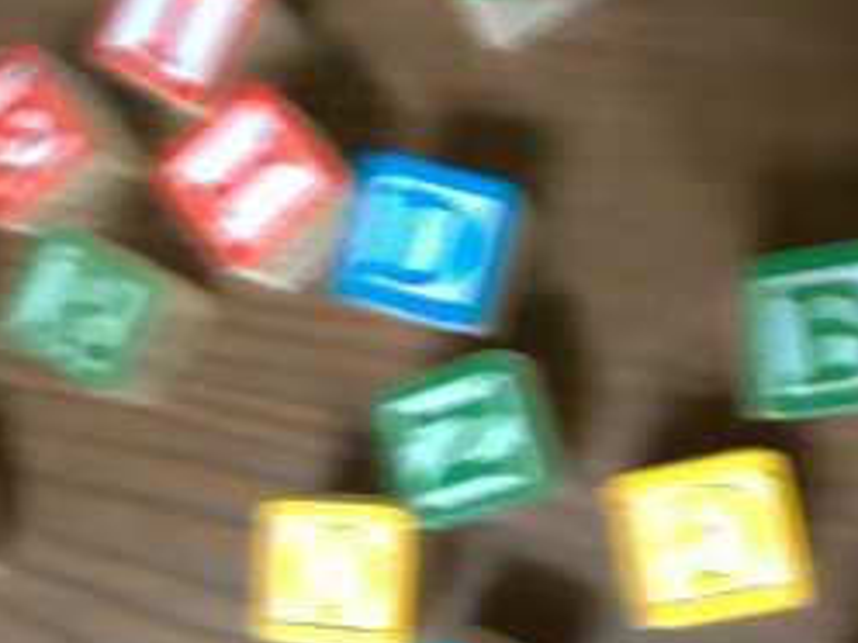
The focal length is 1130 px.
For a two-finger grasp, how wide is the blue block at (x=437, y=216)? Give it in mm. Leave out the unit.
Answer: 33
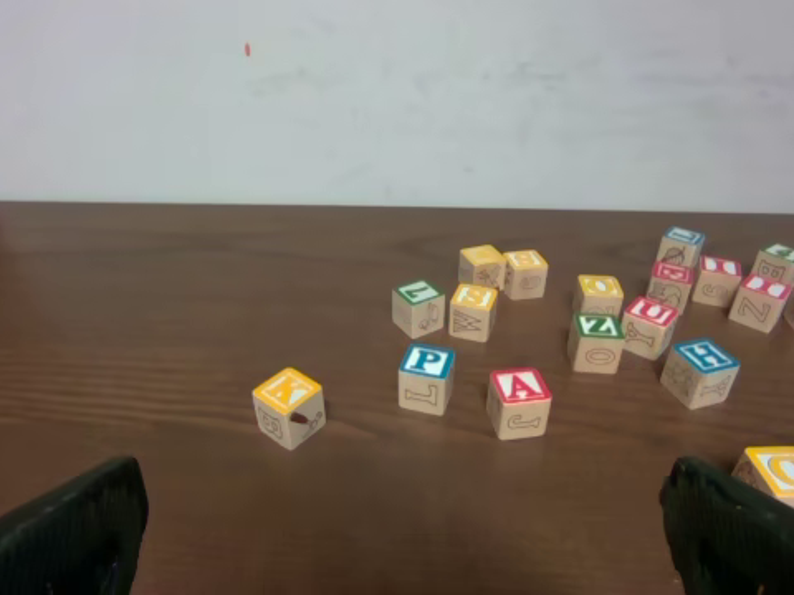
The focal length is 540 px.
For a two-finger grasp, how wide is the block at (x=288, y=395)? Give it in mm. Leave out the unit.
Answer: 46
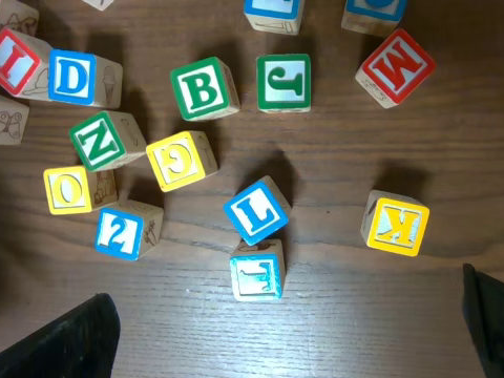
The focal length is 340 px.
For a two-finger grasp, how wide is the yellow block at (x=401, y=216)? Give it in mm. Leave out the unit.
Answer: 30
